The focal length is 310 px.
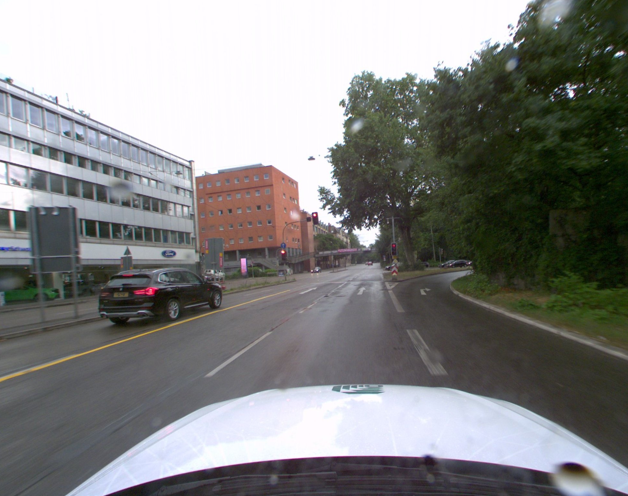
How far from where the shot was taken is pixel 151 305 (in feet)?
30.7

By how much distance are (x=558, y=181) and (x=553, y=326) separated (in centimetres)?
1002

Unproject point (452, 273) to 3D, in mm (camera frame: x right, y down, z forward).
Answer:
(16115, 2941, 34376)

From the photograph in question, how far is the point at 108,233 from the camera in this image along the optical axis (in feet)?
110

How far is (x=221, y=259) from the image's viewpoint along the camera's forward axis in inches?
828

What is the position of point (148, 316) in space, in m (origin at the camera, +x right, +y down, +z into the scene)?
(-4.50, 1.91, 9.24)

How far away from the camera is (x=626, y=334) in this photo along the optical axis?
4.57 m

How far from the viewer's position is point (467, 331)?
21.1 feet

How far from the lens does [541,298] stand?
879 centimetres

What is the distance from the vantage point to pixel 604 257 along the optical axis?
9.33 m

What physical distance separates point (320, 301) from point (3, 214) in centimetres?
2838

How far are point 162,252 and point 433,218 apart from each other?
103ft

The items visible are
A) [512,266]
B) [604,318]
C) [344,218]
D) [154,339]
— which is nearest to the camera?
[604,318]

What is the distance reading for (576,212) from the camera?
1034cm

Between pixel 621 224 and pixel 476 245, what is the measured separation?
8011mm

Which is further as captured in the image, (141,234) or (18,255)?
(141,234)

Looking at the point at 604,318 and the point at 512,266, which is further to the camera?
the point at 512,266

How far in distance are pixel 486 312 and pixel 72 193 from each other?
3962 centimetres

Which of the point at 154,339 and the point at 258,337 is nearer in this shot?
the point at 258,337

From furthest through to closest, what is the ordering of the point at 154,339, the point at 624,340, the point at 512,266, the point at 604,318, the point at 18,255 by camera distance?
the point at 18,255 > the point at 512,266 > the point at 154,339 > the point at 604,318 > the point at 624,340

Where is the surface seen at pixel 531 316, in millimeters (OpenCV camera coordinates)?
(5410, 1683, 7082)

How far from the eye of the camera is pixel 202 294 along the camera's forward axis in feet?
39.1

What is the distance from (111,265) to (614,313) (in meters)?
37.7
